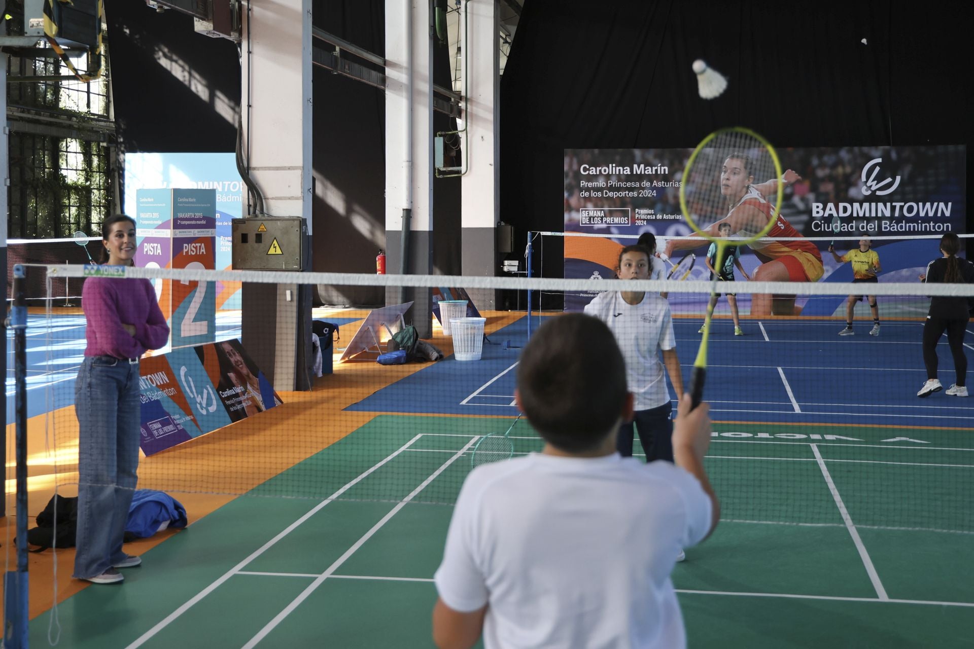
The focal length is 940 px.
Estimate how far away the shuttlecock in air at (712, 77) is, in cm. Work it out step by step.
Endpoints: (703, 60), (703, 99)
Actual size ≈ 16.8 cm
Size in pixels = 99 − 60 = 39 px
Distance from the camera = focal length × actual size ÷ size in pixels = 940 × 16.8 ÷ 39 = 404.9 cm
